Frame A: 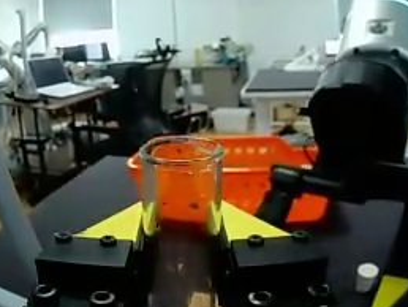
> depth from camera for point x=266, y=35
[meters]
4.83
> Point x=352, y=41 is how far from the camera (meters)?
0.27
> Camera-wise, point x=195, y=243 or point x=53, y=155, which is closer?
point x=195, y=243
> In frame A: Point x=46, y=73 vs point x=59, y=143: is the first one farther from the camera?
No.
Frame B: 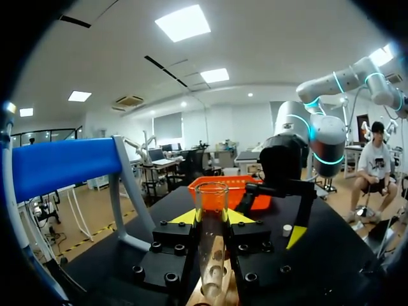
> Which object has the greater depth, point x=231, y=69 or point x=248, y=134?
point x=248, y=134
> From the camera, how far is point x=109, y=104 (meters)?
3.07
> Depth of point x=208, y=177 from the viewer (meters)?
0.58
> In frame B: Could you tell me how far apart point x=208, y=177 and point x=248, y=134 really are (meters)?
4.72
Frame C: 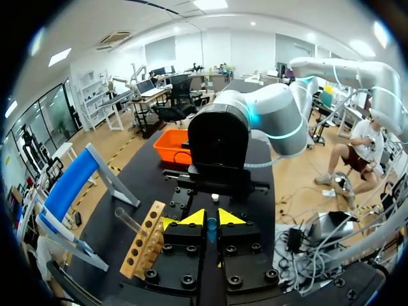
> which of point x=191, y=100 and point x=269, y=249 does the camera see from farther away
point x=191, y=100
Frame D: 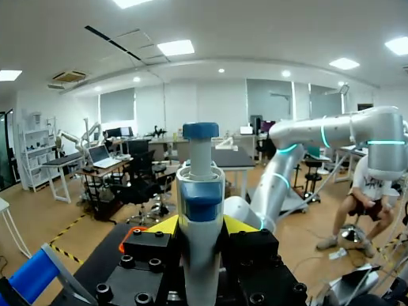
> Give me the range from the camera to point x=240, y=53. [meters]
3.07
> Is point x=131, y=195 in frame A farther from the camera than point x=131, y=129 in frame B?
No.
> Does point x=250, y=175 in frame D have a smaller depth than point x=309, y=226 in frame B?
No.
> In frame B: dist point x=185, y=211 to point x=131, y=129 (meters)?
5.57
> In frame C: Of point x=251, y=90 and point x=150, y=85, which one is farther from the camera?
point x=150, y=85
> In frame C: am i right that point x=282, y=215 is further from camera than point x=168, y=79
No.
